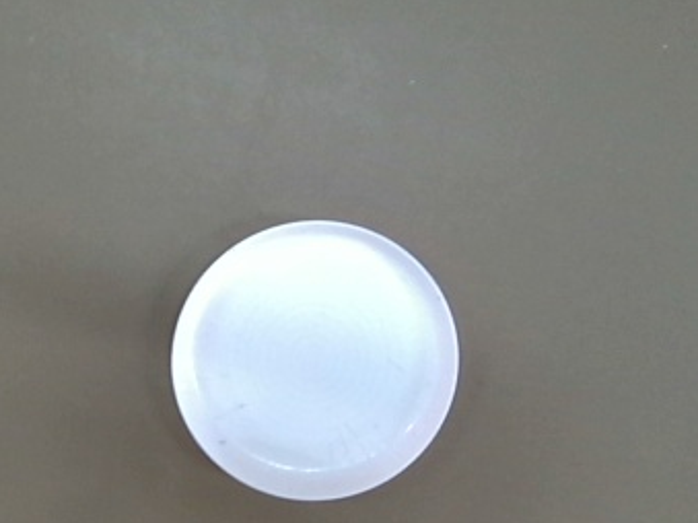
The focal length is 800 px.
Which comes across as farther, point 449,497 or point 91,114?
point 449,497

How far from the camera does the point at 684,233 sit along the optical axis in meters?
0.555

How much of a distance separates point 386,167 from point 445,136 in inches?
1.68

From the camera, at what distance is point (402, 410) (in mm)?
539

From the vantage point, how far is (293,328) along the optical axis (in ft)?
1.725

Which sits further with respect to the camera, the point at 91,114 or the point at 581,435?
the point at 581,435

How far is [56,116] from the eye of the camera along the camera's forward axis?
499 millimetres

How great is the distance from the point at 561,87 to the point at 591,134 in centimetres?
3.7

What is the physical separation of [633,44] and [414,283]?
0.667 feet

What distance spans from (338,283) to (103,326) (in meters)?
0.158

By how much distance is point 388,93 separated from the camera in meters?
0.523

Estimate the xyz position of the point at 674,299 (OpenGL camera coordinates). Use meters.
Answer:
(0.214, -0.027, -0.558)

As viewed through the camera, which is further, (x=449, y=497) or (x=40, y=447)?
(x=449, y=497)

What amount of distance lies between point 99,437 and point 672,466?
394 millimetres

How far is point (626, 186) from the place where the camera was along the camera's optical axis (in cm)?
54.7

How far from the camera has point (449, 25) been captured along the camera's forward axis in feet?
1.719

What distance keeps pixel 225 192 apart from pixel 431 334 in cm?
16.4

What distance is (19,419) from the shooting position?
51.3 cm

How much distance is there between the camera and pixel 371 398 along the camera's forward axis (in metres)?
0.536

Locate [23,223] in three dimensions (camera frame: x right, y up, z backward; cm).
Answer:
(-21.2, 2.5, -50.2)

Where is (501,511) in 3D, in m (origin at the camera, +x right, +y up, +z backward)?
(0.105, -0.174, -0.558)
